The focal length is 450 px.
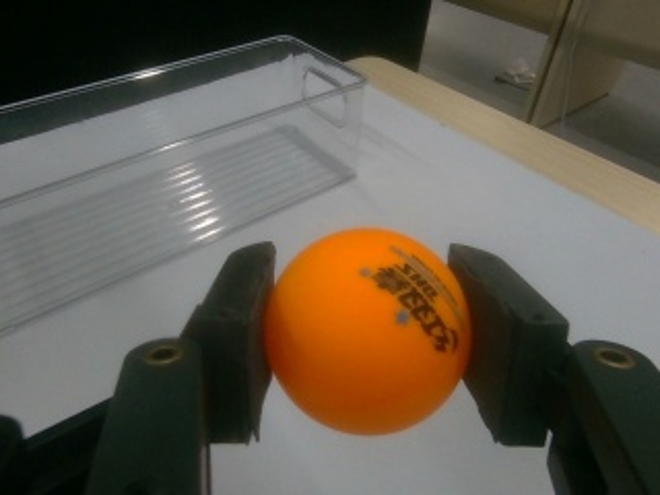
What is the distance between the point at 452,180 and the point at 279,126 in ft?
0.46

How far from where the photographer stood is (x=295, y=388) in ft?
0.26

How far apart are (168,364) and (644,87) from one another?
2458 mm

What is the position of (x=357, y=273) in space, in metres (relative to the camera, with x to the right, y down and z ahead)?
(0.005, 0.004, 0.077)

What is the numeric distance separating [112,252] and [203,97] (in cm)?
13.6

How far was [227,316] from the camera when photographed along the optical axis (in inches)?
2.81

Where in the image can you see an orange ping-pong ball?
[364,328]

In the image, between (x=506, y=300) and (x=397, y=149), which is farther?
(x=397, y=149)

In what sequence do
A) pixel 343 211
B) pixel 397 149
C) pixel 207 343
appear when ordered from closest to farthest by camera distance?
pixel 207 343 → pixel 343 211 → pixel 397 149

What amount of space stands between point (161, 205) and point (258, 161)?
0.06m

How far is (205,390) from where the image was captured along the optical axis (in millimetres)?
66

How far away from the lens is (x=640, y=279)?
0.26m

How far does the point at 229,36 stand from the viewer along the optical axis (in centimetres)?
102.6

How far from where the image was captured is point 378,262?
7.8 cm

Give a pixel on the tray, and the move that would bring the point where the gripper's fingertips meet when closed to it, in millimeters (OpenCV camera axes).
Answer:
[120,172], offset (-109, -44, 105)

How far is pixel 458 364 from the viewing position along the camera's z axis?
77 mm

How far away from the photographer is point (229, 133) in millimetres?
242

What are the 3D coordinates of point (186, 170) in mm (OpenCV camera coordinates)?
(-78, -42, 241)

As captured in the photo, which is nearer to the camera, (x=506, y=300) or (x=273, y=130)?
(x=506, y=300)
